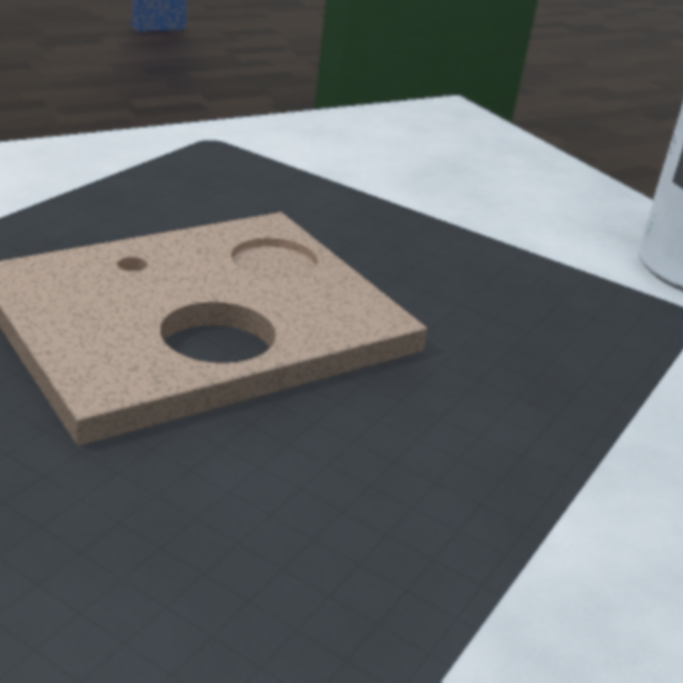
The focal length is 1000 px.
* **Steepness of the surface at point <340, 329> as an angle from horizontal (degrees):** 0
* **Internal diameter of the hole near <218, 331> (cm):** 5
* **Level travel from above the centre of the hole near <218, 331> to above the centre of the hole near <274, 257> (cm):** 7
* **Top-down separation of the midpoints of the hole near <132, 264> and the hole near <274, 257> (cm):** 6
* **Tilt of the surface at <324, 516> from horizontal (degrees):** 0
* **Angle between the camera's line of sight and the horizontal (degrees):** 32
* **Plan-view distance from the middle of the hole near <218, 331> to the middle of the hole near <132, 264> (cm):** 6
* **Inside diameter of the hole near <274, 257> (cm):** 4
